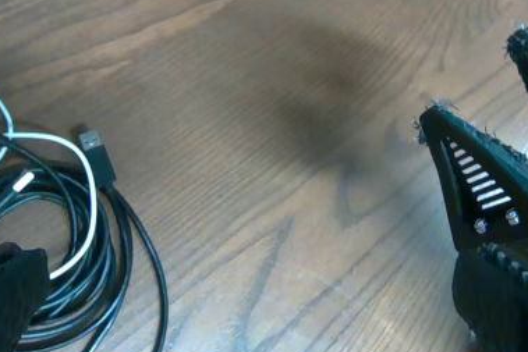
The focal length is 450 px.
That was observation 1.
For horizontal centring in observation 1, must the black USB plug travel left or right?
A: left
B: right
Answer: B
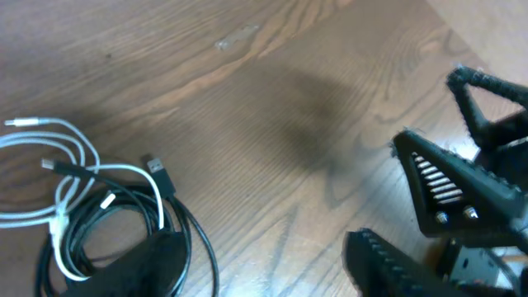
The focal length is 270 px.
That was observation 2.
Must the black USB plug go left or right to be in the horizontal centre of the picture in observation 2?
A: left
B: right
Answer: B
